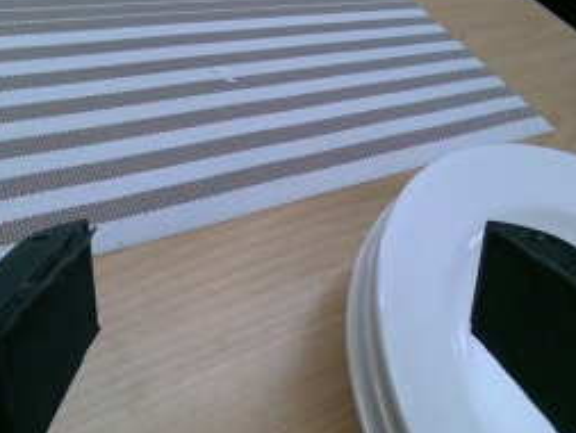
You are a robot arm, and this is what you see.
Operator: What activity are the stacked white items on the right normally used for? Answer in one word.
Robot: Eating
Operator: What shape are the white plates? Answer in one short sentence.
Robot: The white plates are round.
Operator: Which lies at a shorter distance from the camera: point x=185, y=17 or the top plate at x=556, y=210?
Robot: the top plate at x=556, y=210
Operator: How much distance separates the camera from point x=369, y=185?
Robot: 265 millimetres
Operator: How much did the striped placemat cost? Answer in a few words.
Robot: Can't tell from the photo.
